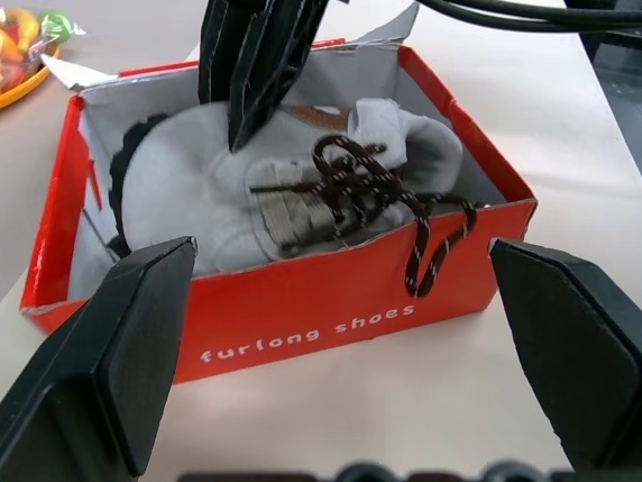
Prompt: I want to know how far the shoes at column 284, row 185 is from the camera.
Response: 0.182 m

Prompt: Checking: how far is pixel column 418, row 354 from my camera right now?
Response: 0.214 m

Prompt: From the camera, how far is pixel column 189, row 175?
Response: 0.191 m

